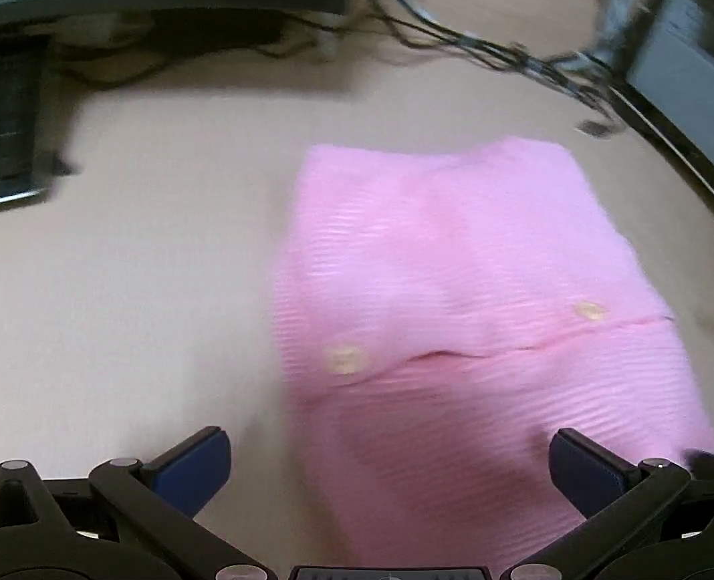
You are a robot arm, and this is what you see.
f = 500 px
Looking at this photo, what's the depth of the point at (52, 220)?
9 inches
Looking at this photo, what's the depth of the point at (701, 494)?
3 inches
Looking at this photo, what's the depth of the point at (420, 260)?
8 inches
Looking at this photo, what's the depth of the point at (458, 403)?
7 inches
